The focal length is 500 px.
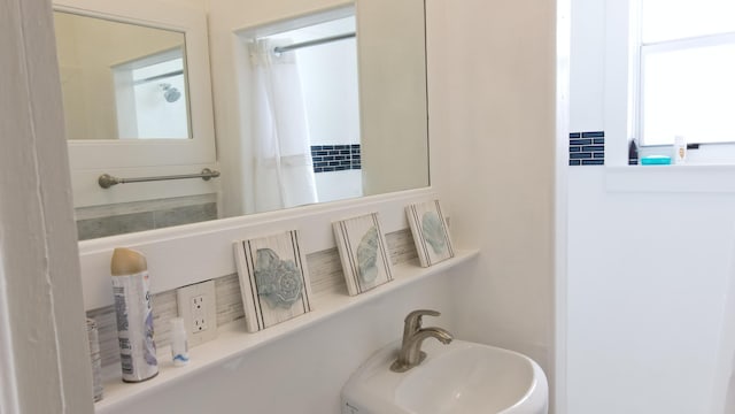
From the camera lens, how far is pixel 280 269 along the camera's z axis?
39.6 inches

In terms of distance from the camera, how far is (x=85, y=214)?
3.02 ft

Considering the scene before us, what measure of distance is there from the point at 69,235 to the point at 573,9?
247 centimetres

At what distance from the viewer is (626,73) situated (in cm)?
228

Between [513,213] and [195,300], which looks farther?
[513,213]

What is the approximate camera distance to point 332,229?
1195 mm

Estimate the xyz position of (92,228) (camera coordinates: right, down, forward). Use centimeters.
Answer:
(-47, 4, 86)

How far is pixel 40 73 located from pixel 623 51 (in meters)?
2.44

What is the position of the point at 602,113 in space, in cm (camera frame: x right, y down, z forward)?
(109, -44, 235)

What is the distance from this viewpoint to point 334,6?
1.59 metres

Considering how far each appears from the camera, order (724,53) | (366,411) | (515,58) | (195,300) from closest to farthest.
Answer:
1. (195,300)
2. (366,411)
3. (515,58)
4. (724,53)

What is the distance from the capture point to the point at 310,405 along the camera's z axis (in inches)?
43.2

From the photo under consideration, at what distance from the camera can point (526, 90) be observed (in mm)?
1474

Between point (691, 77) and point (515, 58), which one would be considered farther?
point (691, 77)

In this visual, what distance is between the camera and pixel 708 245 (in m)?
2.13

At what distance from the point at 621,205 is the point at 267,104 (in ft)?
5.55

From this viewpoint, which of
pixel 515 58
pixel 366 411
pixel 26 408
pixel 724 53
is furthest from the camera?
pixel 724 53

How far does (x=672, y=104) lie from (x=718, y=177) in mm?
442

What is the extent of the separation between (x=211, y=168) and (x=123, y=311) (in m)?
0.77

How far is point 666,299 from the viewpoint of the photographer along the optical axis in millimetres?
2230

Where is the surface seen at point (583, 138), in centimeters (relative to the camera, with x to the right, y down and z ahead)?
(103, -33, 240)

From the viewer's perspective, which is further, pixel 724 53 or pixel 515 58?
pixel 724 53

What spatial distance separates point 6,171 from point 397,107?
55.1 inches
